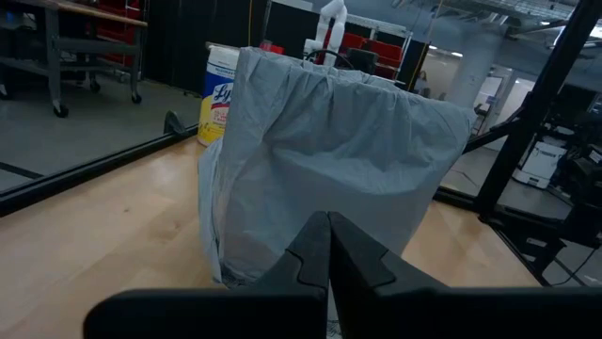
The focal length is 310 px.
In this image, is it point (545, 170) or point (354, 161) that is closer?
point (354, 161)

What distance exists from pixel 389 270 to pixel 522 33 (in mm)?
4982

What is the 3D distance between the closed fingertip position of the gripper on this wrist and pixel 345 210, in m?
0.126

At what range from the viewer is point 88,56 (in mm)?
3573

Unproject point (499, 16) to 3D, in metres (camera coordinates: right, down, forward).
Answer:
(2.497, -1.971, 3.812)

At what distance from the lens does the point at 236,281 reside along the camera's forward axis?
0.867 feet

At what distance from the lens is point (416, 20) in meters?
4.072

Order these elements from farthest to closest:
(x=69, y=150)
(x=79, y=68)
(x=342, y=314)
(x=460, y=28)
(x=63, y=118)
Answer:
1. (x=460, y=28)
2. (x=79, y=68)
3. (x=63, y=118)
4. (x=69, y=150)
5. (x=342, y=314)

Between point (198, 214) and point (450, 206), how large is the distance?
0.595 m

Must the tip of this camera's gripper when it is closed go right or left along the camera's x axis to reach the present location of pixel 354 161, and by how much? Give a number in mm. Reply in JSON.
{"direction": "right", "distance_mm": 28}

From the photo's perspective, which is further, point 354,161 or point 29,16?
point 29,16

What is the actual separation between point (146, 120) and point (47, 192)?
321.6 centimetres

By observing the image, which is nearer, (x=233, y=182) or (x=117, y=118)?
(x=233, y=182)

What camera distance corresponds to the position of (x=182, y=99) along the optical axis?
4.354 metres

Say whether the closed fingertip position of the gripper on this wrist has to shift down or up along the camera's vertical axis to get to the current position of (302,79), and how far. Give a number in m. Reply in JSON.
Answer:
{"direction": "up", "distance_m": 0.083}

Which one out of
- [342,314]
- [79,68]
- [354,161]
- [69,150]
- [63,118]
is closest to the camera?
[342,314]

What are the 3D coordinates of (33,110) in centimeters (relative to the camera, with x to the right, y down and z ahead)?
(-245.6, -55.9, 274.1)

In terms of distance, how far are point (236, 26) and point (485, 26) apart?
10.717 ft

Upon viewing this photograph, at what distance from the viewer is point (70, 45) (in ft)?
9.469

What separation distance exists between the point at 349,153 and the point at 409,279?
0.170 m

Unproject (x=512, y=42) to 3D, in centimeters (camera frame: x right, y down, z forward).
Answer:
(267.5, -165.1, 384.6)

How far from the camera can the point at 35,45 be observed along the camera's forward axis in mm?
2851

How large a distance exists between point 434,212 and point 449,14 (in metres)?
4.125

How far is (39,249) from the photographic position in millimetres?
310

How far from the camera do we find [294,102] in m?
0.215

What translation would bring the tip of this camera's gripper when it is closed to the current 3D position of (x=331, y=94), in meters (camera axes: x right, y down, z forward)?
(0.010, -0.074, 0.105)

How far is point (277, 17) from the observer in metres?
3.641
